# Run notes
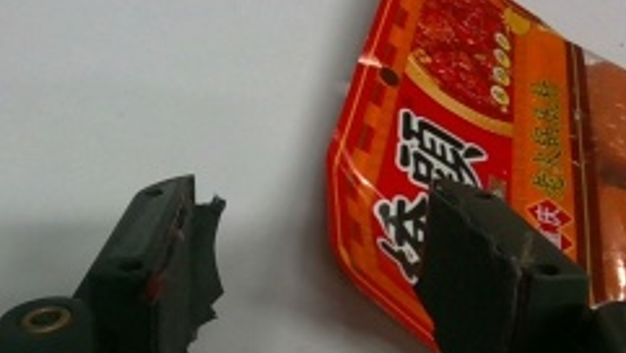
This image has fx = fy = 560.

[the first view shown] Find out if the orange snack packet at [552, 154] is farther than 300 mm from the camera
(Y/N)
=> N
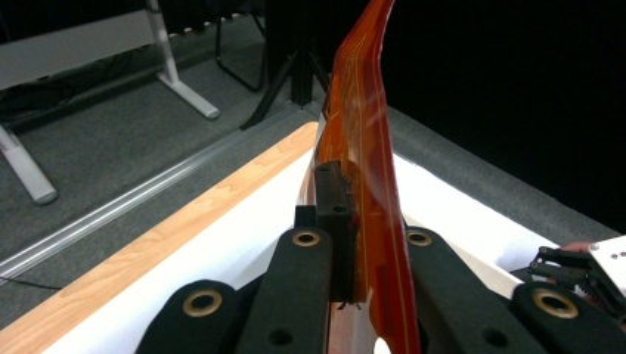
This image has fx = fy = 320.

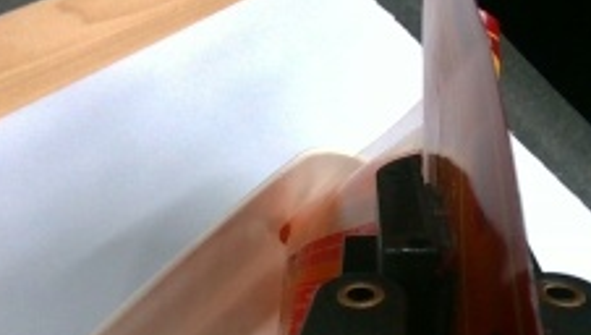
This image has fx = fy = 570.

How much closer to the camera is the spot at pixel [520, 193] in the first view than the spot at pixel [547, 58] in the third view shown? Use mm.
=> 1072
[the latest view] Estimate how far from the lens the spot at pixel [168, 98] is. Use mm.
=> 326
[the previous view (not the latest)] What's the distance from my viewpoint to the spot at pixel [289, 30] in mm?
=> 1487
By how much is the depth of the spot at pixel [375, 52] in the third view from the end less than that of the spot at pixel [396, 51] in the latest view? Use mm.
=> 193
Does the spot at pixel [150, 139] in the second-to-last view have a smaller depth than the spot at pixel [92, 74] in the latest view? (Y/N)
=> N
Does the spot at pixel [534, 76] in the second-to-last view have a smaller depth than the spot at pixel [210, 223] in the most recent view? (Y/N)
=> N
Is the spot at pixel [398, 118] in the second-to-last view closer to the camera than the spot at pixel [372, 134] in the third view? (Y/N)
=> N
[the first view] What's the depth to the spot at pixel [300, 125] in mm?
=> 184
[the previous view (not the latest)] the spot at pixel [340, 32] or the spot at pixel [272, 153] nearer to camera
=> spot at pixel [272, 153]
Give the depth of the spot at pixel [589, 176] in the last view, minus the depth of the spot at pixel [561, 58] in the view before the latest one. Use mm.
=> 225
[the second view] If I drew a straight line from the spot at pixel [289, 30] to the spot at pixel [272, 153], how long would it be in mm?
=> 1120
